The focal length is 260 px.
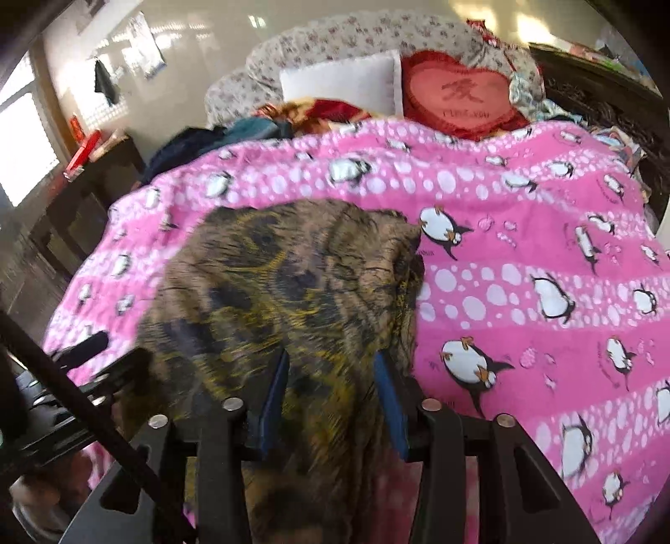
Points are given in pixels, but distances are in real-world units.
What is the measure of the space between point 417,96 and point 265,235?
71.8 cm

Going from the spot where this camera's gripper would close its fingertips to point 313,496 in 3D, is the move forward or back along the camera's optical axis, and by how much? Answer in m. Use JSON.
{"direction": "back", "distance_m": 0.042}

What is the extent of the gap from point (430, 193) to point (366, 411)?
0.665 ft

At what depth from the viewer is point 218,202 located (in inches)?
12.21

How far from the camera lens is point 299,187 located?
0.272m

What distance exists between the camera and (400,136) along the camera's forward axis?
398 mm

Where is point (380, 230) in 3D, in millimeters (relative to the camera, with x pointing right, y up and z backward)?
(32, 37, -160)

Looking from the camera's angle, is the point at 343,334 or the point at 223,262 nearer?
the point at 343,334

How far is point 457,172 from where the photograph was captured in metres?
0.215

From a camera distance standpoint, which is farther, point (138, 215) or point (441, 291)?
point (138, 215)

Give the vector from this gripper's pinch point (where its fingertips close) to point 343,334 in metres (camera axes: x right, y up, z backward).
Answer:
(0.006, 0.011, -0.015)

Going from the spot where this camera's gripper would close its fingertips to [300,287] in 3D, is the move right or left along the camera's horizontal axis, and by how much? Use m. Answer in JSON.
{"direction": "left", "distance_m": 0.021}

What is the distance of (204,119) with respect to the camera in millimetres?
1126

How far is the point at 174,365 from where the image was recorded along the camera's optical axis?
0.160 m

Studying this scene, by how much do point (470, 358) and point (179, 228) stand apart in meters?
0.377

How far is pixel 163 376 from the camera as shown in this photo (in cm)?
15.5

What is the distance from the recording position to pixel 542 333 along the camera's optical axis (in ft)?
0.473

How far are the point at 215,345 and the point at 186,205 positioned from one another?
0.282 metres

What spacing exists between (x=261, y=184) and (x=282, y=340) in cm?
21.4

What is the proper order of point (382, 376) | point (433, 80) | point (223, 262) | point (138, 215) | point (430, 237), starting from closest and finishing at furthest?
point (382, 376)
point (223, 262)
point (430, 237)
point (138, 215)
point (433, 80)

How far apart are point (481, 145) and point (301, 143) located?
14.53 inches

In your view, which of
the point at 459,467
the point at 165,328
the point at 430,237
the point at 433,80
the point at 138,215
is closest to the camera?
the point at 459,467

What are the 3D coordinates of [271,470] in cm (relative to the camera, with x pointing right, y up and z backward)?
(-2.9, -9.0, -10.2)

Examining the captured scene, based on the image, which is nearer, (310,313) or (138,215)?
(310,313)

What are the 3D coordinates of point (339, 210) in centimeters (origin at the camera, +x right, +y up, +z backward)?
(0.7, 5.6, -17.9)

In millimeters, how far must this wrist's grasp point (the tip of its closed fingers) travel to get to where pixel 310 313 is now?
39

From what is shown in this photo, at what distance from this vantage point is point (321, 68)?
0.593 meters
